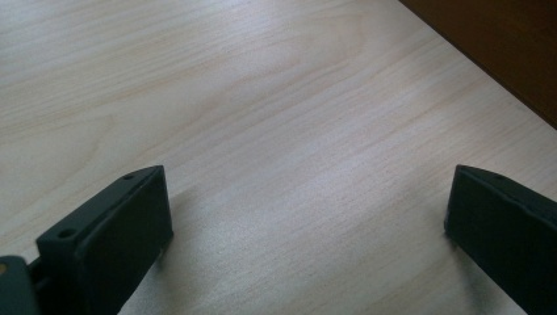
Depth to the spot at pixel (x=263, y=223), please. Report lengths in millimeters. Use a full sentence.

The depth of the spot at pixel (x=263, y=223) is 96 millimeters.

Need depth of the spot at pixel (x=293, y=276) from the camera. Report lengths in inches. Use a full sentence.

From the lens, the spot at pixel (x=293, y=276) is about 3.5 inches away.

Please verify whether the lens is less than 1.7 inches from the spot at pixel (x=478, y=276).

No

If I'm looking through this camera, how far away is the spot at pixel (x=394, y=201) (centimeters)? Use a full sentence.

From where the picture was taken, the spot at pixel (x=394, y=201) is about 10.1 centimeters away.

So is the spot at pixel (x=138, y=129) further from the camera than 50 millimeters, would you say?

Yes

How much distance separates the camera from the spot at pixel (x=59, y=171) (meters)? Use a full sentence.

From the lens, the spot at pixel (x=59, y=171) is about 0.105 meters away.

